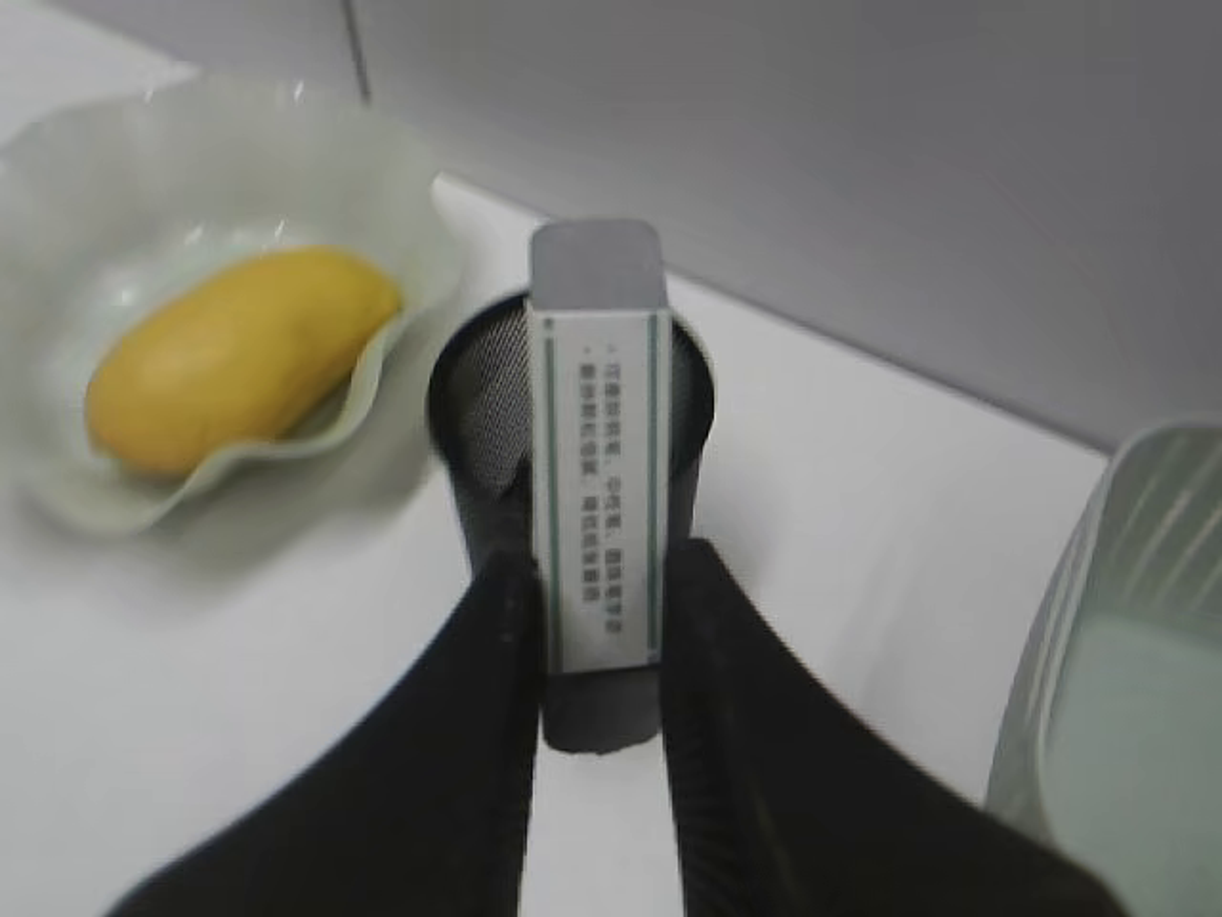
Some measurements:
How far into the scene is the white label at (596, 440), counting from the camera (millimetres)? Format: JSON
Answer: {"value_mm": 105}
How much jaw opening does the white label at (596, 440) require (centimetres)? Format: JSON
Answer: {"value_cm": 1.5}
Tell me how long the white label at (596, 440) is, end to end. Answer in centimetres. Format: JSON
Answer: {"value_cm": 4.1}
